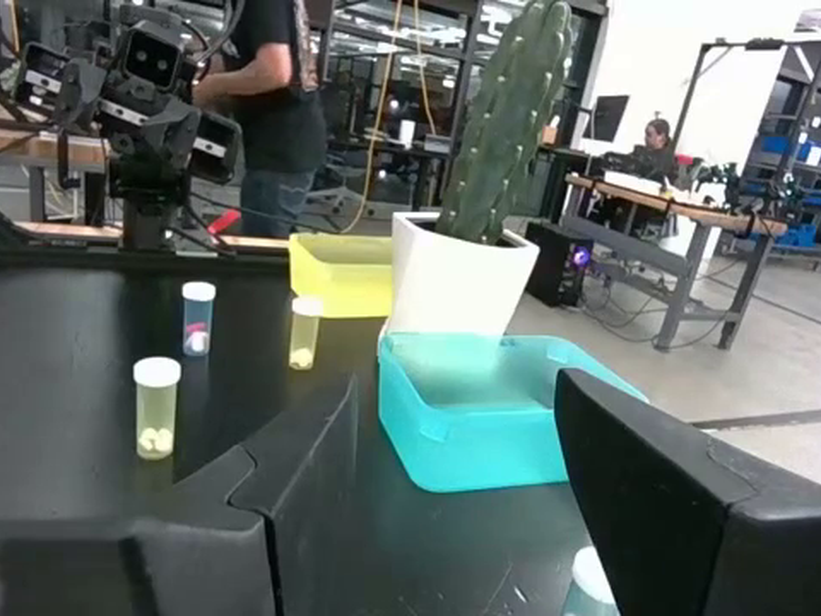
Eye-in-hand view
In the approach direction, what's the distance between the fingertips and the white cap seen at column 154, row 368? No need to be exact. 21 cm.
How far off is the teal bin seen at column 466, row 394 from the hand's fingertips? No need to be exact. 38 cm.
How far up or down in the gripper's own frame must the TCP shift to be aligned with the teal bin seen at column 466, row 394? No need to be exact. 19 cm down.
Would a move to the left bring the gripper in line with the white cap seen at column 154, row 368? Yes.
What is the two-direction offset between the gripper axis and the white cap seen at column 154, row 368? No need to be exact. 17 cm left; 10 cm down.
